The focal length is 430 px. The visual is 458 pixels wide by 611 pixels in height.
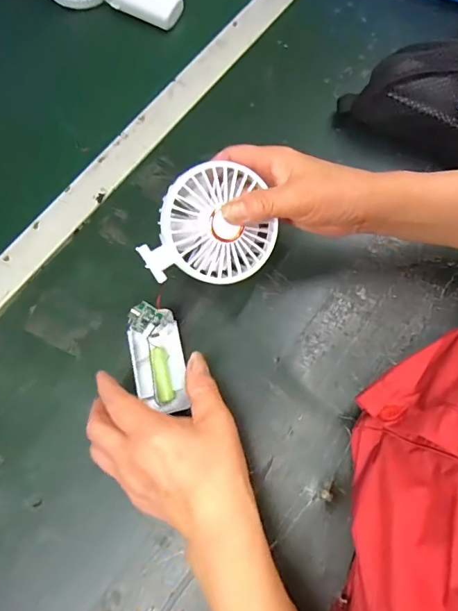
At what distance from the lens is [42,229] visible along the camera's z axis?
45.7 cm

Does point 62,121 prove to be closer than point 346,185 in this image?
No

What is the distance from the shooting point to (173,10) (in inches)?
20.24

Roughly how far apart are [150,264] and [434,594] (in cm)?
25.4

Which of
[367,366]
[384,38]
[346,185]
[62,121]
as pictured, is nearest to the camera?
[346,185]

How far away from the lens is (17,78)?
2.269 feet

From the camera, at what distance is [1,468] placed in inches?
15.93

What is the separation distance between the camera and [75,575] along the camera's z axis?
1.224 ft

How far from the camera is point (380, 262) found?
0.417 metres

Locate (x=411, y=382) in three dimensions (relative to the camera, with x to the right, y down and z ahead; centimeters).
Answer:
(13.7, 5.8, 32.0)

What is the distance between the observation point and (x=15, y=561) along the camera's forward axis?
38.2 centimetres

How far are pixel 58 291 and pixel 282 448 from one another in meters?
0.262

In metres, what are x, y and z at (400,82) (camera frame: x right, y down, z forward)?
(0.161, -0.209, 0.384)

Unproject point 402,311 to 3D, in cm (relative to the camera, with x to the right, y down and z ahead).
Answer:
(16.6, 0.5, 40.3)

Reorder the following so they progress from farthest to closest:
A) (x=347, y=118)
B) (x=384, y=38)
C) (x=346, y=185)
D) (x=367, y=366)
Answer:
(x=384, y=38) → (x=347, y=118) → (x=367, y=366) → (x=346, y=185)

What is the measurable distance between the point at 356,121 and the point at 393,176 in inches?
5.77

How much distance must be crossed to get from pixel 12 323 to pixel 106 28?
454 mm

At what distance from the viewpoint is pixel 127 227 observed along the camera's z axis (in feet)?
1.474

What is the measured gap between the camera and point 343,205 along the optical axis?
0.308 meters

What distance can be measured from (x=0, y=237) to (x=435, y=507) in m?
0.783

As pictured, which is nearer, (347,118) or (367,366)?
(367,366)

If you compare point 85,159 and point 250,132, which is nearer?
point 250,132

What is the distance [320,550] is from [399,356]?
0.175m
